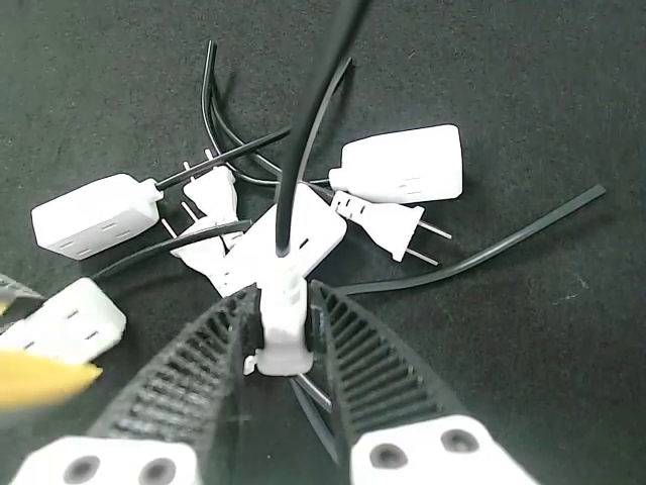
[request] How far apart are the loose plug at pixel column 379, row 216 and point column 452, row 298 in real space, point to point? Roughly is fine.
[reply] 4 centimeters
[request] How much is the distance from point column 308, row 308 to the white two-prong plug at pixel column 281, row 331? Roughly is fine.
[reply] 1 centimeter
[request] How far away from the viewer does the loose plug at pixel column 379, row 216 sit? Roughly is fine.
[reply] 19 centimeters
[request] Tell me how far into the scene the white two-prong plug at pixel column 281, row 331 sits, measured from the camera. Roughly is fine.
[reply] 12 centimeters
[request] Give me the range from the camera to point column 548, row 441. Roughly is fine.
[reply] 16 centimeters
